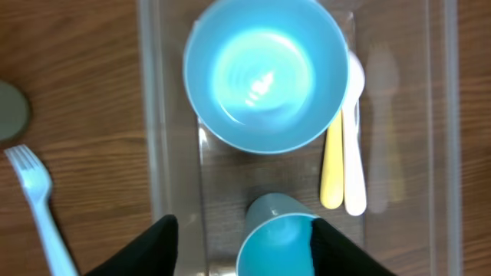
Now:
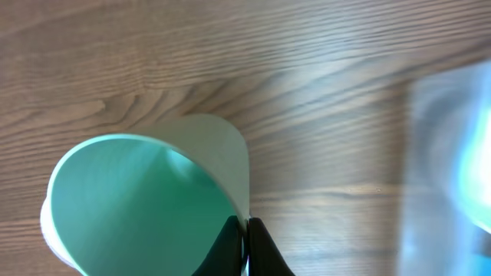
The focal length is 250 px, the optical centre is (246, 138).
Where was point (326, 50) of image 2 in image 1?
out of view
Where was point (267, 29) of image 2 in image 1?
out of view
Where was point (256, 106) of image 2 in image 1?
[48, 51]
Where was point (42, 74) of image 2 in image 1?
out of view
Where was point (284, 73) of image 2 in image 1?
[73, 18]
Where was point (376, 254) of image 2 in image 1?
[183, 204]
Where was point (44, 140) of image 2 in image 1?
out of view
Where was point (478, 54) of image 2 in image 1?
out of view
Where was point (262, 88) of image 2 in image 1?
[53, 33]
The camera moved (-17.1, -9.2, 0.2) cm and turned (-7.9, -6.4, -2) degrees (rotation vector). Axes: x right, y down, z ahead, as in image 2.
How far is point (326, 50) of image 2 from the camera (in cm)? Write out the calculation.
In image 1: out of view, so can't triangulate
Estimated depth ≈ 22.6 cm
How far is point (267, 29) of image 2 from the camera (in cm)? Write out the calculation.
In image 1: out of view, so can't triangulate
Estimated depth ≈ 22.8 cm
